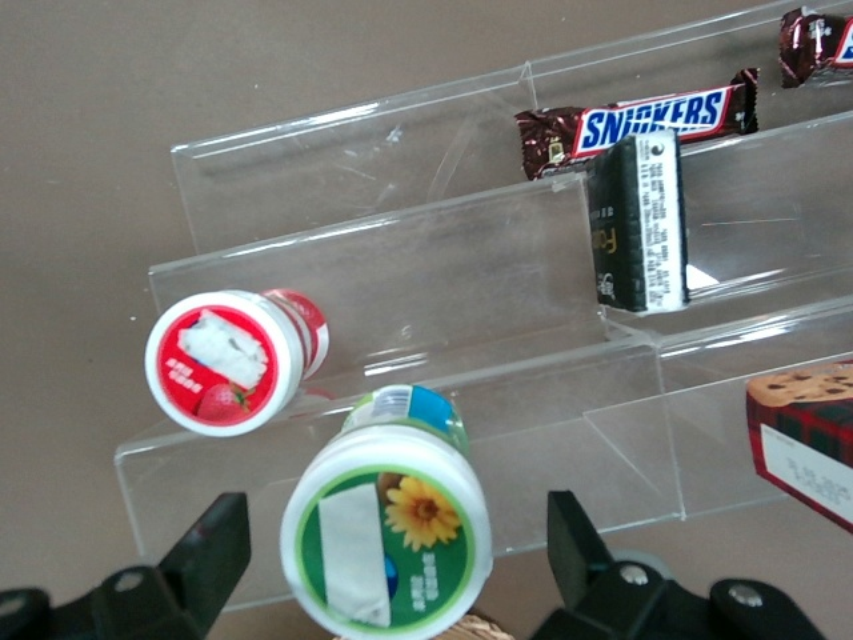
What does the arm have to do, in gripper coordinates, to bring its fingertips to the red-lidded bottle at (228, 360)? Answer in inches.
left by 2.6, up by 1.3 and forward by 1.5
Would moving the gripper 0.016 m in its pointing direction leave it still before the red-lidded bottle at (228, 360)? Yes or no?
yes
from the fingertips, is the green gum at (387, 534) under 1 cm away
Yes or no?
no
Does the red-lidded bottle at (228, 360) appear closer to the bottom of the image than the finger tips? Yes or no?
no
